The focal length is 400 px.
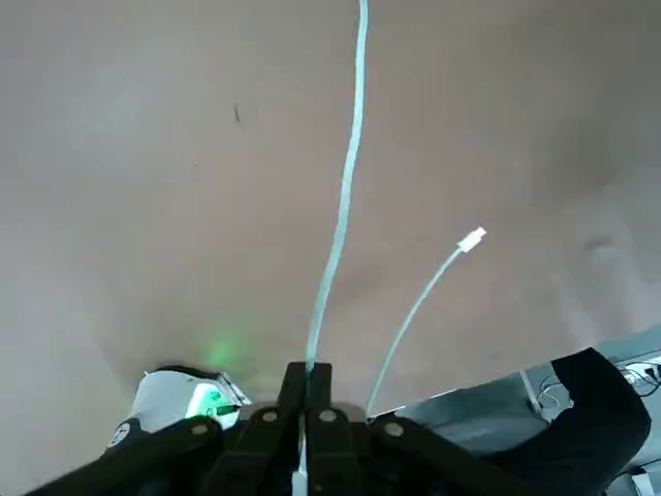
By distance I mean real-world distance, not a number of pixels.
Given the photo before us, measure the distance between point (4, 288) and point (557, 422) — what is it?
1.284 meters

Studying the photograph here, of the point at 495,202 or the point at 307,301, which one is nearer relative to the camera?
the point at 495,202

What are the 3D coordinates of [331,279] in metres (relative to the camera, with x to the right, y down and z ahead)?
(-0.002, 0.034, 0.528)

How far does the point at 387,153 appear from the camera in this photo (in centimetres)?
45.5

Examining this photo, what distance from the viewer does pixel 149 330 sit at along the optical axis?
62.9cm

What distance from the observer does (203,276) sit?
56.6 cm

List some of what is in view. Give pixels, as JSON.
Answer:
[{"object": "thin white cable", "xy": [359, 93]}]

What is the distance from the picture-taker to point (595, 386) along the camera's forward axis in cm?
106.0

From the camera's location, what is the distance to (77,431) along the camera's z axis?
0.783 meters

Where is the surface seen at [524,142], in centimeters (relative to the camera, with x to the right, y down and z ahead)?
(20.9, -12.2, 43.3)

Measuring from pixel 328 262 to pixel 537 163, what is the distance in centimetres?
27.3

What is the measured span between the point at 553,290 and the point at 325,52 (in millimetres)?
407

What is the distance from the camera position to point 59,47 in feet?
1.424

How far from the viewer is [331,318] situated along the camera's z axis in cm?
58.1

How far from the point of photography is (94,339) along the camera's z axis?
0.652 meters

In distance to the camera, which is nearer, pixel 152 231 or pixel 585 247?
pixel 585 247

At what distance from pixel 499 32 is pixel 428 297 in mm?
319

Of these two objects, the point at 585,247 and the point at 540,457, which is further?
the point at 540,457
